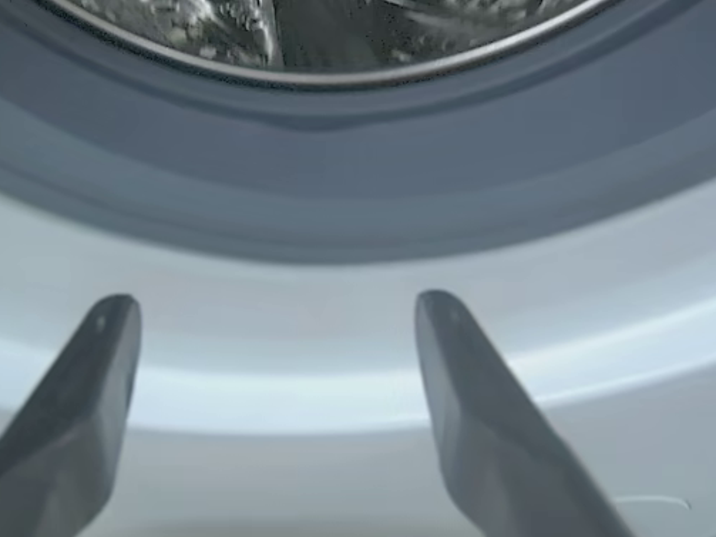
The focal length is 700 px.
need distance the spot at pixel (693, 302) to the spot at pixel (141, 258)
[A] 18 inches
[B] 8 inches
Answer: B
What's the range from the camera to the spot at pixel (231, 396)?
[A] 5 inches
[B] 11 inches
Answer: B
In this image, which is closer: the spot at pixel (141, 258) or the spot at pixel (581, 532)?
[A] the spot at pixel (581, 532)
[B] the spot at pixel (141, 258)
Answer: A
